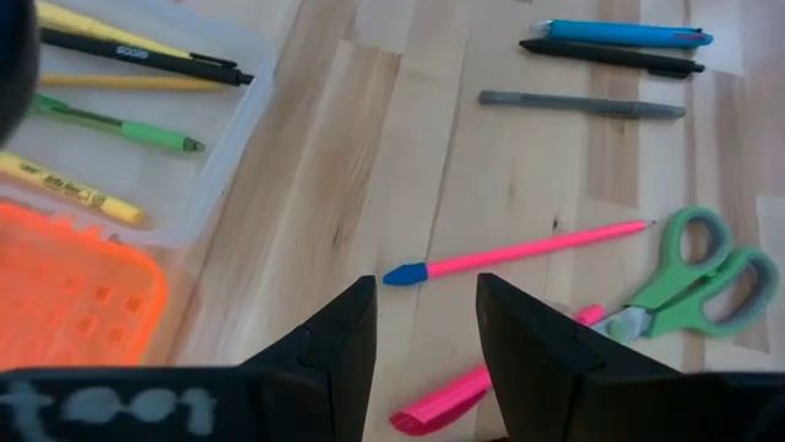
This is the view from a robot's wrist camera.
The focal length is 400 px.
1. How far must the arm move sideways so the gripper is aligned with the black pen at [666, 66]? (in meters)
0.193 meters right.
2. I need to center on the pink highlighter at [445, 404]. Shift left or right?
Right.
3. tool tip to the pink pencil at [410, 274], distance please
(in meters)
0.114 meters.
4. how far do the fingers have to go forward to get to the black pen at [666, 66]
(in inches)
8.8 inches.
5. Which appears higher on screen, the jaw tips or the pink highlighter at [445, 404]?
The jaw tips.
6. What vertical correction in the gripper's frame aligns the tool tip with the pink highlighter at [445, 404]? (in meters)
0.100 meters down.
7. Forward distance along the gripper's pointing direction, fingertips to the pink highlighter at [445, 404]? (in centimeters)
6.3 centimeters.
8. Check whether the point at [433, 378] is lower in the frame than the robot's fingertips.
Yes.
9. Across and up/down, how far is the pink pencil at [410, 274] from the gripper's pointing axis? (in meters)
0.002 meters left, then 0.047 meters down.
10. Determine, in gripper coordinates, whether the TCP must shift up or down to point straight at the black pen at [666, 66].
Up.
